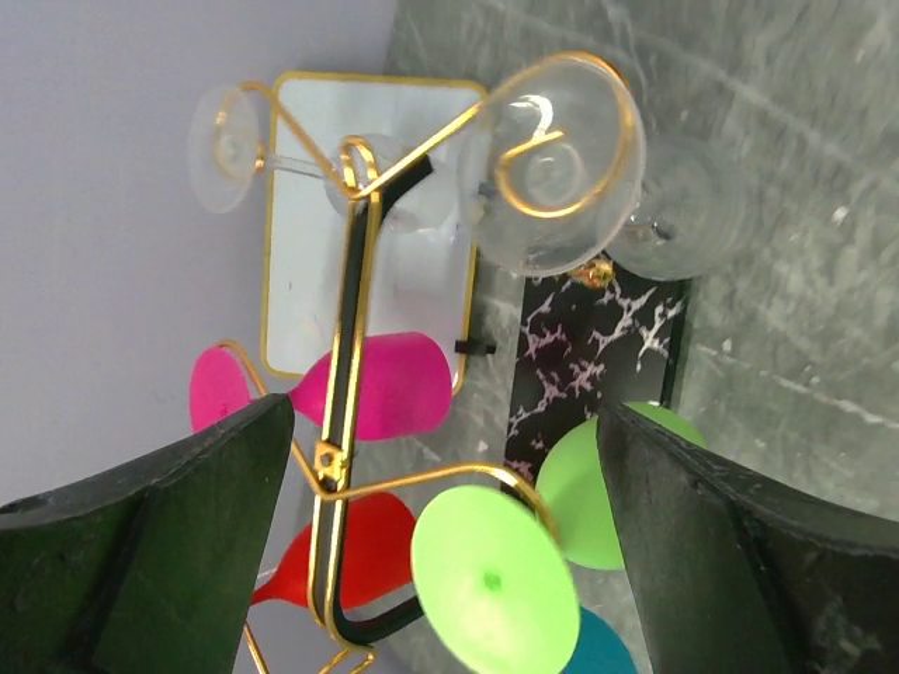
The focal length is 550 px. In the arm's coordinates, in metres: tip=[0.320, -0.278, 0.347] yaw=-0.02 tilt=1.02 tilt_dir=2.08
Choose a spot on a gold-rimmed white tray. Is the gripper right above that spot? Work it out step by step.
Gold-rimmed white tray: pixel (423, 281)
Where the gripper would land: (744, 351)
Gap right in the picture ≈ -0.271 m
Gap up in the picture ≈ 0.059 m
Picture right, in the arm's axes = (cos(yaw), sin(yaw)) = (cos(-0.02), sin(-0.02)) = (1.000, -0.020)
Picture up, in the arm's axes = (-sin(yaw), cos(yaw)) = (0.020, 1.000)
Move = gap right × picture right + gap up × picture up = -0.271 × (1.000, -0.020) + 0.059 × (0.020, 1.000) = (-0.270, 0.064) m
Goal = tip + move = (0.320, -0.278) + (-0.270, 0.064) = (0.050, -0.214) m
Length of the move = √((-0.270)² + 0.064²) = 0.277 m
Lined up (within 0.02 m)? 0.277 ≥ 0.02, so no
